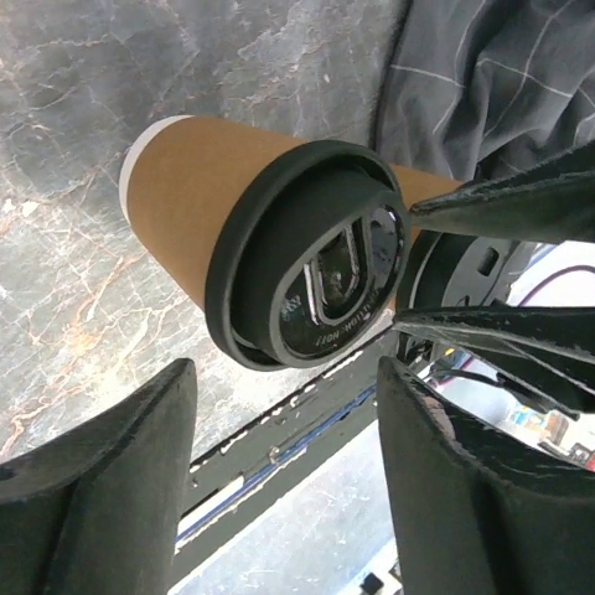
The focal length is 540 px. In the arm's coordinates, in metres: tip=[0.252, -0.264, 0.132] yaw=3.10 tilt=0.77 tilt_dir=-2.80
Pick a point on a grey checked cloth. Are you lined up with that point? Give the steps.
Grey checked cloth: pixel (521, 74)
Going straight down, the gripper lands at: (211, 311)
Error right in the image ≈ 0.274 m
Error up in the image ≈ 0.021 m
Image right, in the arm's axes = (cos(yaw), sin(yaw)) = (cos(3.10), sin(3.10)) = (-0.999, 0.042)
Image up, in the arm's axes = (-sin(yaw), cos(yaw)) = (-0.042, -0.999)
Move = error right × image right + error up × image up = 0.274 × (-0.999, 0.042) + 0.021 × (-0.042, -0.999) = (-0.275, -0.009) m
Target = tip + move = (0.252, -0.264) + (-0.275, -0.009) = (-0.023, -0.273) m
Distance to move = √((-0.275)² + (-0.009)²) = 0.275 m
Lined up (within 0.02 m)? 0.275 ≥ 0.02, so no
